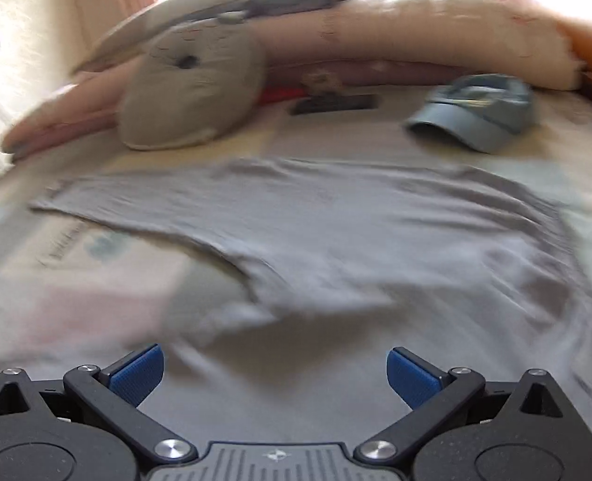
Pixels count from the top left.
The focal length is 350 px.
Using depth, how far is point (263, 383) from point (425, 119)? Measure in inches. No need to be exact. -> 16 in.
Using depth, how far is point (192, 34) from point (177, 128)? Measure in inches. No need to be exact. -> 10 in.
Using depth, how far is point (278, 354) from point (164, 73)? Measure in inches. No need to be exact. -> 26 in.
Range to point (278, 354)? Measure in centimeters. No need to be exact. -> 21 cm.
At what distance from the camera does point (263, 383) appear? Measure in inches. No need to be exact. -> 8 in.
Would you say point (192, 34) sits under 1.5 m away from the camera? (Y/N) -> Y.
